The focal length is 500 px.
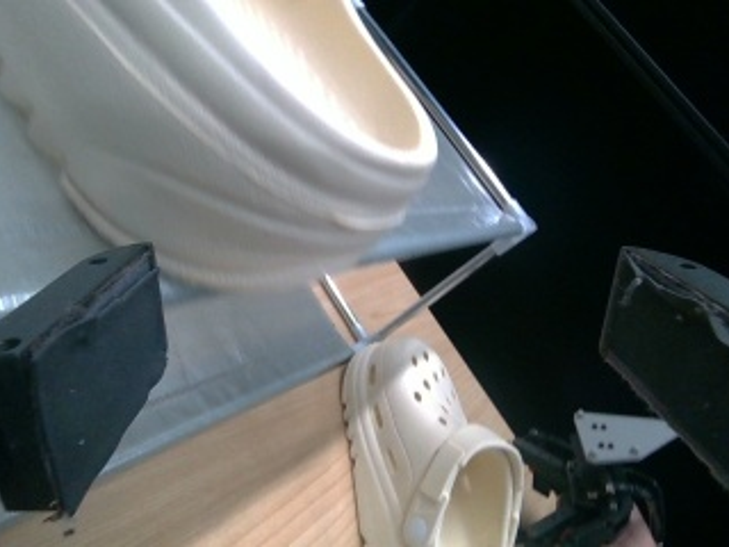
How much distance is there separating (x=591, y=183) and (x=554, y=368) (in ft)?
1.165

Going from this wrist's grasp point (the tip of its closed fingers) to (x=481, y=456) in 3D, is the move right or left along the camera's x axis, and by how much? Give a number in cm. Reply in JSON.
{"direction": "right", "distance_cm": 7.7}

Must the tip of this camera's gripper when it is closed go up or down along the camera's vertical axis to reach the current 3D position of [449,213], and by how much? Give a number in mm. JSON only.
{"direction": "up", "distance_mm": 36}

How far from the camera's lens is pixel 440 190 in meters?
0.292

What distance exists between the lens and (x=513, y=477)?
0.360 m

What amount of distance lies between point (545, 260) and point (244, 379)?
75.2 cm

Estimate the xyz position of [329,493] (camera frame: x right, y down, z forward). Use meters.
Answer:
(-0.026, 0.159, 0.355)

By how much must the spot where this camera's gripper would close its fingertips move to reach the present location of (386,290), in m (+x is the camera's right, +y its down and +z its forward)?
(0.017, 0.017, 0.450)

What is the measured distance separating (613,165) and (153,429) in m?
0.899

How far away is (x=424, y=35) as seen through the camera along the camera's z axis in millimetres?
1033

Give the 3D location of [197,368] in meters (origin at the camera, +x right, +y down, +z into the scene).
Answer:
(-0.115, 0.065, 0.337)

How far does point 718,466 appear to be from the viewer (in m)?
0.071

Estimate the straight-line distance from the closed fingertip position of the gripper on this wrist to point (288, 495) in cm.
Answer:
27.1

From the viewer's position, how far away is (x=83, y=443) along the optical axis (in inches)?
2.70

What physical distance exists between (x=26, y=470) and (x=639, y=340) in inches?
3.73

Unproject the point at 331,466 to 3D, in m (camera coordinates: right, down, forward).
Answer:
(-0.025, 0.145, 0.371)

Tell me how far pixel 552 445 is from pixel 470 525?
14.0cm

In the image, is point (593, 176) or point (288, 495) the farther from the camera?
point (593, 176)

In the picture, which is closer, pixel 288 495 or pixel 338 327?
pixel 288 495

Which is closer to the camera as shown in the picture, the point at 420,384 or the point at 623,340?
the point at 623,340

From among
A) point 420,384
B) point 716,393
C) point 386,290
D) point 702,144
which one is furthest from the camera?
point 702,144

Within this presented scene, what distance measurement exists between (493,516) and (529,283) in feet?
2.165

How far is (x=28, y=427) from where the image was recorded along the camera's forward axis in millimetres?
60

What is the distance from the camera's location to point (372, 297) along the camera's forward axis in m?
0.534

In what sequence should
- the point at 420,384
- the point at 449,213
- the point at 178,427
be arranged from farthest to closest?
the point at 420,384 → the point at 178,427 → the point at 449,213

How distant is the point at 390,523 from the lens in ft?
1.110

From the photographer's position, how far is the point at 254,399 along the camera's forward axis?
0.355m
